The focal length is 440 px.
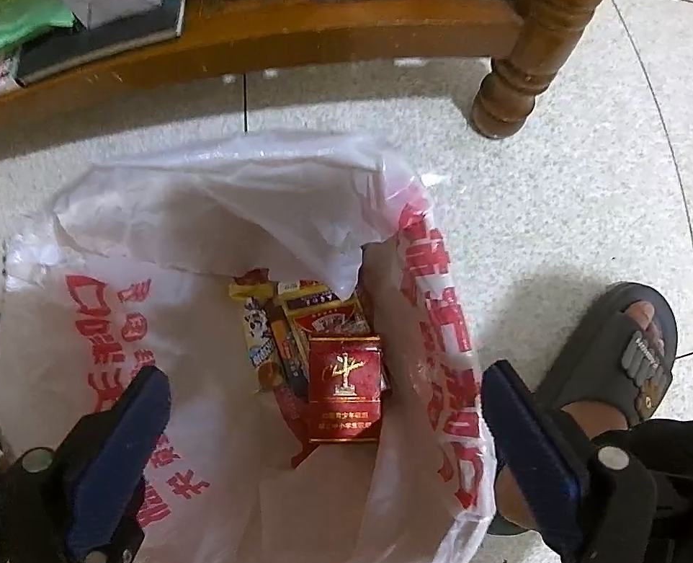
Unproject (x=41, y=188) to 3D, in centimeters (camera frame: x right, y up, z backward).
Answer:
(-37.4, 10.9, -44.2)

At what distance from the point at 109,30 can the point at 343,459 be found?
35.4 cm

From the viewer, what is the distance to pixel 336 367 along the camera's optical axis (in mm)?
335

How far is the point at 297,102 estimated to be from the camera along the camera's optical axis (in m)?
0.434

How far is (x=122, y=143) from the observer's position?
441mm

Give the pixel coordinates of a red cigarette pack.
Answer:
[345,398]

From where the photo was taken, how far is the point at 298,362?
374 mm

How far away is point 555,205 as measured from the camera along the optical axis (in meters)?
0.410

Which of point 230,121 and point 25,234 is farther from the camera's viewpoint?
point 230,121

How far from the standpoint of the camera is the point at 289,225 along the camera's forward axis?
9.48 inches

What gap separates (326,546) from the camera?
20.7cm

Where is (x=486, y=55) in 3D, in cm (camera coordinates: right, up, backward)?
(10.6, 16.5, -28.6)

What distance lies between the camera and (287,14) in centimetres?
25.6

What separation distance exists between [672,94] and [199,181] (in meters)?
0.565

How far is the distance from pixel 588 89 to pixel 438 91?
0.184 meters

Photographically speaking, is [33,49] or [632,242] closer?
[33,49]

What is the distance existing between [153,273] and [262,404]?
160 mm

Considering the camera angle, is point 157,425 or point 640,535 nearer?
point 640,535
